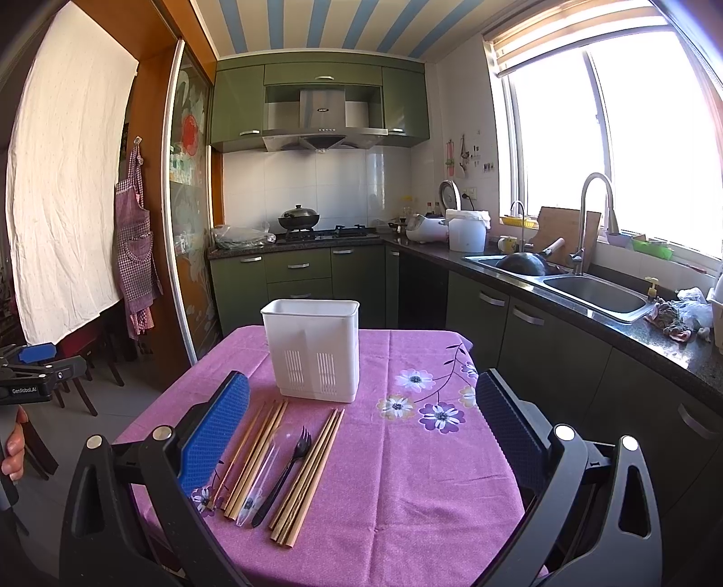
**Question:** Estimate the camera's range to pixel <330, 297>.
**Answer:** 2.05m.

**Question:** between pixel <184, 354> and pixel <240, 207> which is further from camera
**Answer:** Pixel <240, 207>.

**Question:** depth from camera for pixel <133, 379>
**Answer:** 1.53m.

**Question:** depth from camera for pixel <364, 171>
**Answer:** 2.36m.

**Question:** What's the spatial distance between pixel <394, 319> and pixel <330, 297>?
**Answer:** 0.49m.

